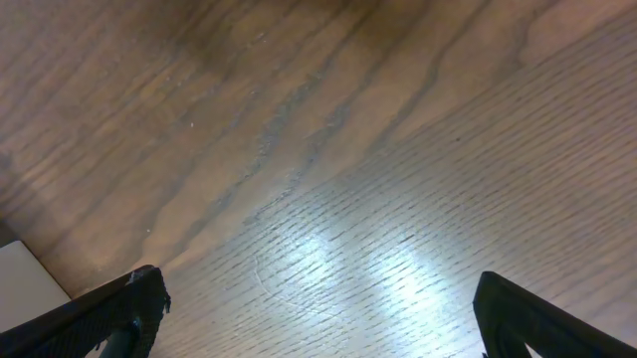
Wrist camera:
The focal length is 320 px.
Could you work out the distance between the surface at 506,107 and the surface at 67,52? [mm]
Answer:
211
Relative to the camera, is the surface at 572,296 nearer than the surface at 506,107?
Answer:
No
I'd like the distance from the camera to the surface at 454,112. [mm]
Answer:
154
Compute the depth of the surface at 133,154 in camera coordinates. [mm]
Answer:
169
